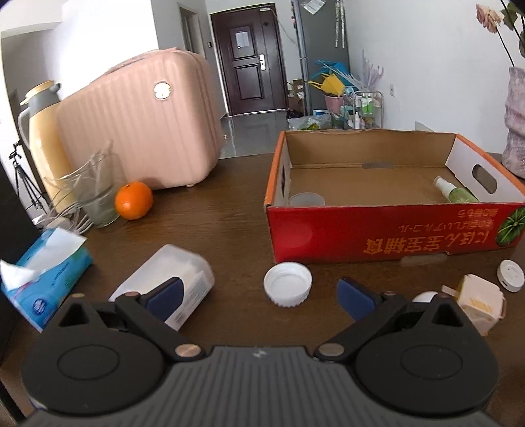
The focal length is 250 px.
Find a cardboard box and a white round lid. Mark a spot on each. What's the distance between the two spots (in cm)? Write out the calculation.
Cardboard box: pixel (385, 209), depth ~ 18.1 cm
White round lid: pixel (288, 280), depth ~ 20.7 cm
Offset across the image ~ 9.8 cm
Depth offset = 20.7 - 18.1 = 2.6 cm
Distance = sqrt(offset across the image**2 + depth offset**2) = sqrt(9.8**2 + 2.6**2) = 10.1 cm
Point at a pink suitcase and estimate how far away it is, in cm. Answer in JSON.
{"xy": [154, 104], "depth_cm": 31.4}
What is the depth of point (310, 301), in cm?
20.3
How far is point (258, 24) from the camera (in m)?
3.342
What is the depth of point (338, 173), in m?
0.378
